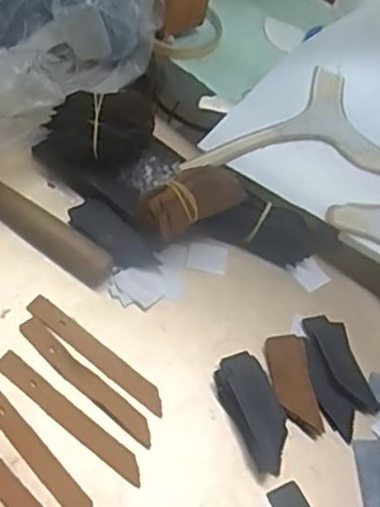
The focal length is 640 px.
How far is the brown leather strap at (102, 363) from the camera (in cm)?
46.6
